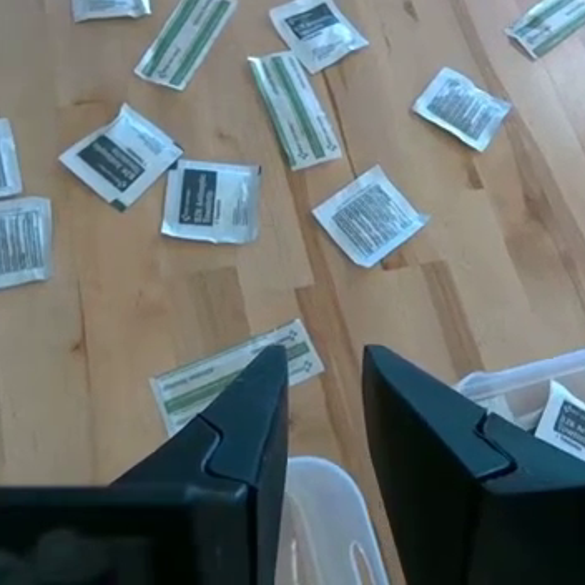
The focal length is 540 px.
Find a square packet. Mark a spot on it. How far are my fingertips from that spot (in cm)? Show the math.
Where the fingertips would meet: pixel (337, 373), depth ~ 10.9 cm
Square packet: pixel (211, 188), depth ~ 32.8 cm
Forward = object depth - fingertip depth = 32.8 - 10.9 = 21.9 cm
Right of the fingertips ~ -5.5 cm
Down from the fingertips ~ -7.5 cm
Distance = sqrt(forward**2 + right**2 + down**2) = sqrt(21.9**2 + (-5.5)**2 + (-7.5)**2) = 23.8 cm
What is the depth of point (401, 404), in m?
0.083
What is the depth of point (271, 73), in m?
0.364
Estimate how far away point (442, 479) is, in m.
0.069
